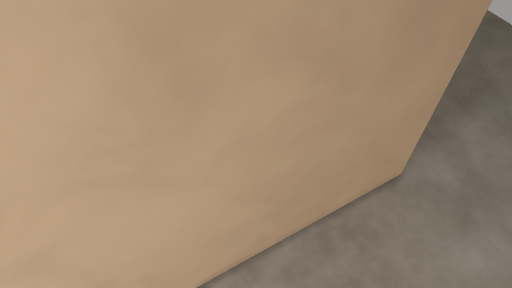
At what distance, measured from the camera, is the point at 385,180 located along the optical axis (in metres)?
1.756

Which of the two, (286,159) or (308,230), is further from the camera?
(308,230)

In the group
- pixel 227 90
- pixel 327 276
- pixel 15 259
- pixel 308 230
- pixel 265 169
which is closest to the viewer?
pixel 227 90

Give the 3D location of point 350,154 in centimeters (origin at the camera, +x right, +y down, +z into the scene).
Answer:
(35.8, 4.0, 129.2)

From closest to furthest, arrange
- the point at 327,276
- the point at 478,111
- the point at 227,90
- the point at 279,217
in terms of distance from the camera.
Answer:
the point at 227,90 < the point at 279,217 < the point at 327,276 < the point at 478,111

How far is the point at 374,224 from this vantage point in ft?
5.466

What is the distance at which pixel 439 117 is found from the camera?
1.978 meters

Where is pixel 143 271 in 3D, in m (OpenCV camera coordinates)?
(-0.391, 0.443, 1.185)

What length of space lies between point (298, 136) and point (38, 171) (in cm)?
65.3

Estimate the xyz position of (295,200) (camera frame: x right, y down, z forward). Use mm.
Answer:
(159, 227, 1370)

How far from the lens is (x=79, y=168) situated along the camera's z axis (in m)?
0.689

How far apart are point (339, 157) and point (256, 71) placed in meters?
0.653

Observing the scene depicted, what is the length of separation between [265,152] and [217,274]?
2.828 ft

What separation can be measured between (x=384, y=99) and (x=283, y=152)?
37.4cm

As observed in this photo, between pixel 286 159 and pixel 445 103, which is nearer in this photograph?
pixel 286 159

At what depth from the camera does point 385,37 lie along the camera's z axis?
85.3cm

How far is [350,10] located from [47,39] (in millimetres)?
568

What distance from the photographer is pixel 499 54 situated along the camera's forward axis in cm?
220.4

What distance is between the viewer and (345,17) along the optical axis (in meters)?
0.732

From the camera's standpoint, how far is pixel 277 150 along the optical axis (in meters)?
1.011

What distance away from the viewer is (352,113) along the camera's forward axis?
3.484ft

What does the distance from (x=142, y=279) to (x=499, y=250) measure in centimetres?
154.5

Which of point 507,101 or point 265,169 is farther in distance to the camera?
point 507,101
